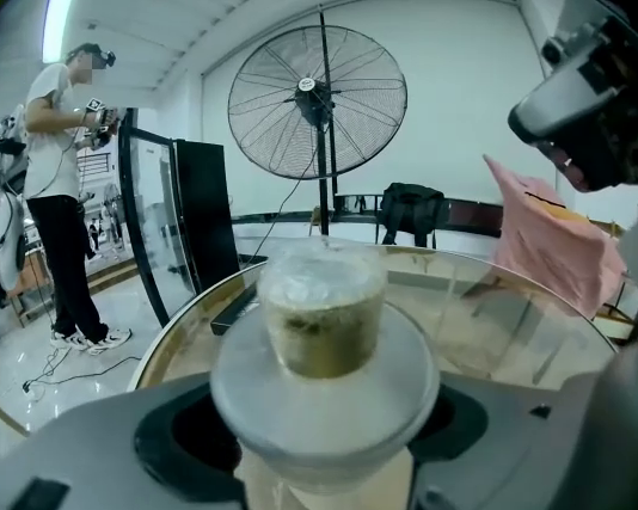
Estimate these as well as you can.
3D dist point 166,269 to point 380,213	141.4 centimetres
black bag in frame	yes
